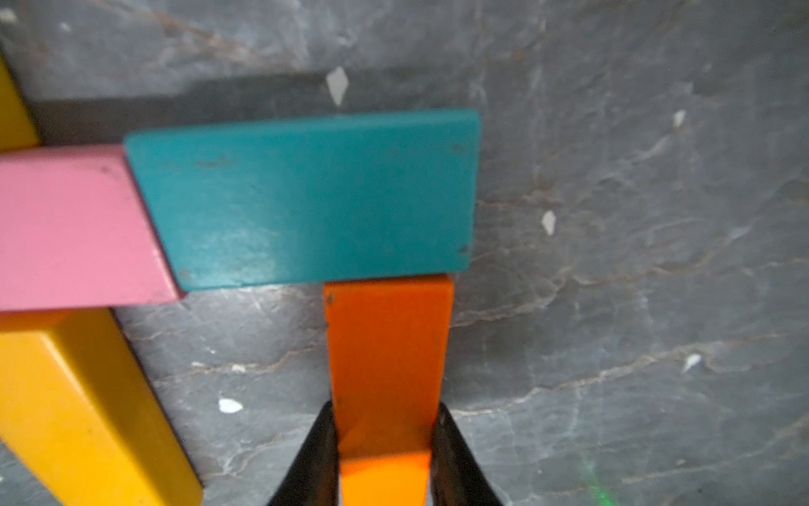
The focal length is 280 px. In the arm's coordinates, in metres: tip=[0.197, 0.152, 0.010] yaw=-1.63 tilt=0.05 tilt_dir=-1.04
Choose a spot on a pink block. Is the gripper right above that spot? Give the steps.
Pink block: at (80, 246)
Spot straight below the gripper: (393, 415)
Gap right in the picture ≈ -0.061 m
Gap up in the picture ≈ 0.064 m
Picture right, in the arm's axes = (cos(yaw), sin(yaw)) = (cos(-1.63), sin(-1.63)) = (-0.059, -0.998)
Picture up, in the arm's axes = (-sin(yaw), cos(yaw)) = (0.998, -0.059)
Move = gap right × picture right + gap up × picture up = -0.061 × (-0.059, -0.998) + 0.064 × (0.998, -0.059) = (0.067, 0.057) m
Goal = tip + move = (0.197, 0.152) + (0.067, 0.057) = (0.264, 0.209) m
Distance to move = √(0.067² + 0.057²) = 0.088 m
Lined up (within 0.02 m)? 0.088 ≥ 0.02, so no
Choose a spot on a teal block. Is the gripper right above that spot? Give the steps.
Teal block: at (285, 232)
Spot straight below the gripper: (393, 415)
Gap right in the picture ≈ -0.022 m
Gap up in the picture ≈ 0.066 m
Picture right, in the arm's axes = (cos(yaw), sin(yaw)) = (cos(-1.63), sin(-1.63)) = (-0.059, -0.998)
Picture up, in the arm's axes = (-sin(yaw), cos(yaw)) = (0.998, -0.059)
Move = gap right × picture right + gap up × picture up = -0.022 × (-0.059, -0.998) + 0.066 × (0.998, -0.059) = (0.067, 0.018) m
Goal = tip + move = (0.197, 0.152) + (0.067, 0.018) = (0.264, 0.170) m
Distance to move = √(0.067² + 0.018²) = 0.069 m
Lined up (within 0.02 m)? 0.069 ≥ 0.02, so no
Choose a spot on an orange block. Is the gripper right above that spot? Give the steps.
Orange block: at (386, 317)
Spot straight below the gripper: (393, 415)
Gap right in the picture ≈ -0.003 m
Gap up in the picture ≈ 0.046 m
Picture right, in the arm's axes = (cos(yaw), sin(yaw)) = (cos(-1.63), sin(-1.63)) = (-0.059, -0.998)
Picture up, in the arm's axes = (-sin(yaw), cos(yaw)) = (0.998, -0.059)
Move = gap right × picture right + gap up × picture up = -0.003 × (-0.059, -0.998) + 0.046 × (0.998, -0.059) = (0.046, 0.000) m
Goal = tip + move = (0.197, 0.152) + (0.046, 0.000) = (0.243, 0.152) m
Distance to move = √(0.046² + 0.000²) = 0.046 m
Lined up (within 0.02 m)? 0.046 ≥ 0.02, so no
